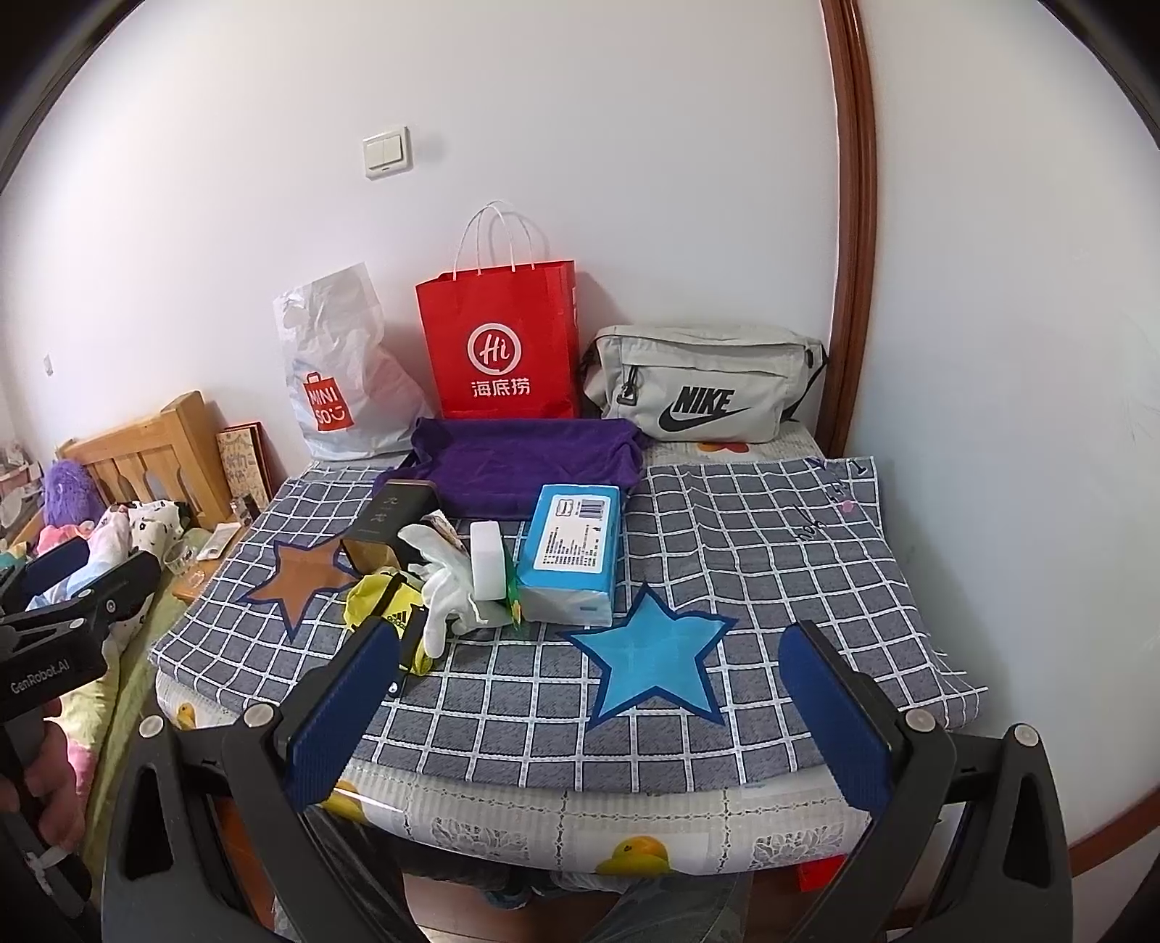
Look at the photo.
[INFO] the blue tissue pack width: 9.4 centimetres
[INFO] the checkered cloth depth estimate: 49.6 centimetres
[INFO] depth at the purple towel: 65.5 centimetres
